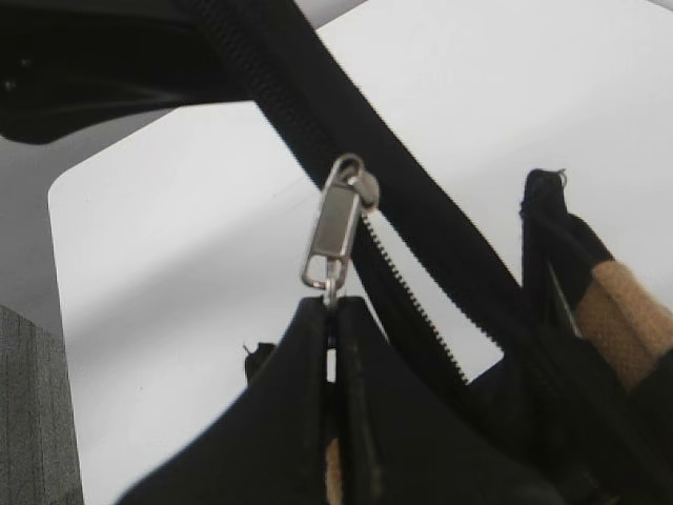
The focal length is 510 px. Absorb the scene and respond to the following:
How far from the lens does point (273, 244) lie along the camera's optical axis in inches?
15.81

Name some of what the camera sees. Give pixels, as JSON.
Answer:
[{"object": "zipper", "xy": [422, 227]}]

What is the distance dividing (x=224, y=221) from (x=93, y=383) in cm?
15.7

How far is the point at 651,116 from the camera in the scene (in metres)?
0.348

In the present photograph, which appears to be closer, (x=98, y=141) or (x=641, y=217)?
(x=641, y=217)

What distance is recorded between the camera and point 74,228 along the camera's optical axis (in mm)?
504

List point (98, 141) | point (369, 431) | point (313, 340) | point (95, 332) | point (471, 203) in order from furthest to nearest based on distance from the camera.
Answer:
point (98, 141) → point (95, 332) → point (471, 203) → point (313, 340) → point (369, 431)

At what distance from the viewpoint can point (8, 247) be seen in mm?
662

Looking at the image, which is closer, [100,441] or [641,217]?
[641,217]

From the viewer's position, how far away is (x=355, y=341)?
0.313 feet

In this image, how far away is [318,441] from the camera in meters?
0.068

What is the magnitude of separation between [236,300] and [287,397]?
31.5 cm

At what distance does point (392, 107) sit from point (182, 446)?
0.304m

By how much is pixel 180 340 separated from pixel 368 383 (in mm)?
330

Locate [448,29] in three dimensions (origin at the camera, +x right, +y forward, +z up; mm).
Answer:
(99, 470, 184)

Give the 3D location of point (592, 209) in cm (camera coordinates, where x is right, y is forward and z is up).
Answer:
(15.9, 32.6, 1.5)

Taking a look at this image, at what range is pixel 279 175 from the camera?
44.2cm

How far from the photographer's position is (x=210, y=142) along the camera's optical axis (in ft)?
1.645
